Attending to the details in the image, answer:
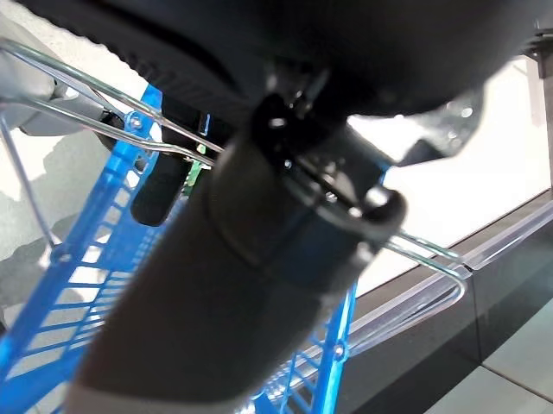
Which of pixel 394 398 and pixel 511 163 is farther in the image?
pixel 511 163

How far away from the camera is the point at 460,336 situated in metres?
0.690

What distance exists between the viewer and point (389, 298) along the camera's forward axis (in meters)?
0.659

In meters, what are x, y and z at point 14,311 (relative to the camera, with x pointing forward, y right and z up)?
(0.423, -0.443, -0.154)

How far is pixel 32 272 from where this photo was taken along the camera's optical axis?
1.412 ft

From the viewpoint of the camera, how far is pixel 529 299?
82.3 cm

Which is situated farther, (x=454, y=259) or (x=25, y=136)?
(x=454, y=259)

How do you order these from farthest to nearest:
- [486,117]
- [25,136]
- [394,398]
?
[486,117] → [394,398] → [25,136]

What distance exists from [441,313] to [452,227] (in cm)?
33.3

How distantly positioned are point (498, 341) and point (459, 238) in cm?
32.5

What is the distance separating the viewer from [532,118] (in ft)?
3.328

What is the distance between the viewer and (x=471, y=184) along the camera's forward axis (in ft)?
2.882

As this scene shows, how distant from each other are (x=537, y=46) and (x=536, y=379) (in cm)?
103.1

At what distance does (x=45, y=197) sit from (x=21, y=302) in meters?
0.181

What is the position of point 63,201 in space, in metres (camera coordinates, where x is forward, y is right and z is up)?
(0.443, -0.370, 0.032)

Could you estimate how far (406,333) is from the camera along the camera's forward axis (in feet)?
1.994

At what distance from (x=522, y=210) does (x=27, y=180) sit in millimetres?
1398

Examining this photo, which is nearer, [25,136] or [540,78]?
[25,136]

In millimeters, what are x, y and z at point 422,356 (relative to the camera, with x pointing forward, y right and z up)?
(633, 356, -337)

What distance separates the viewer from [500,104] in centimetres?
91.8

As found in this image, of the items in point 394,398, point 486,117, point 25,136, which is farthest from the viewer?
point 486,117

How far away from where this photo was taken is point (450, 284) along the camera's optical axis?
0.670 m

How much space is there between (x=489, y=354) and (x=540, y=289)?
1.060ft
